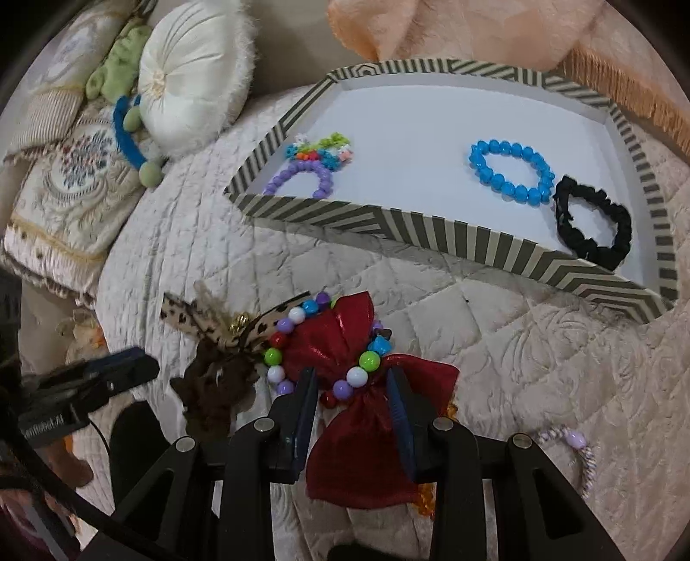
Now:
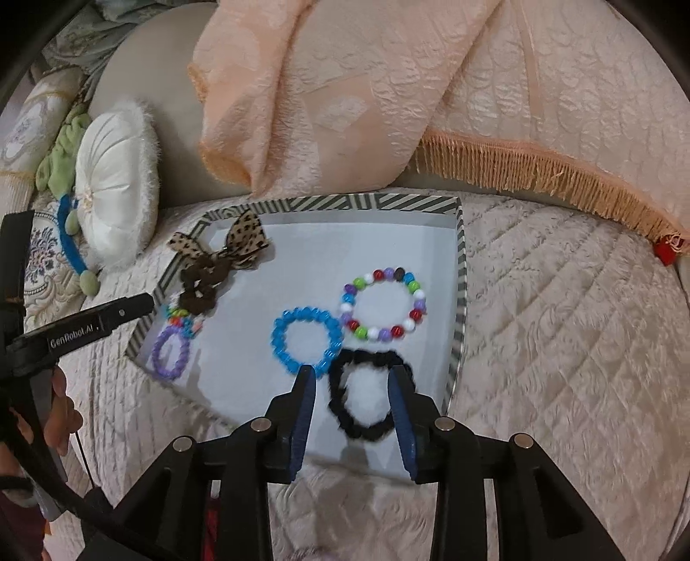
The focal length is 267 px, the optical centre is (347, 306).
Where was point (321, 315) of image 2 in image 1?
[524, 150]
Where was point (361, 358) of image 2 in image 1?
[576, 193]
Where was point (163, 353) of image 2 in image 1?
[283, 193]
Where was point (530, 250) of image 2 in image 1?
[659, 163]
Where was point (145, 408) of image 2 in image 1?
[243, 264]
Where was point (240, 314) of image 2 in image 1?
[411, 145]
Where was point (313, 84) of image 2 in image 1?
out of view
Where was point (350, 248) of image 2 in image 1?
[523, 112]
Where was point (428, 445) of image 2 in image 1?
on the gripper
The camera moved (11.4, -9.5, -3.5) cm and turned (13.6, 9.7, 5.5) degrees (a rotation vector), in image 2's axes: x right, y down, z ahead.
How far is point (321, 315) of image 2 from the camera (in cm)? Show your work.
In image 1: (524, 150)
Lens distortion: too large to triangulate
Depth: about 21.9 cm
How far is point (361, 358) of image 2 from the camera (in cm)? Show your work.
In image 1: (576, 193)
Lens distortion: too large to triangulate
Depth: about 18.6 cm
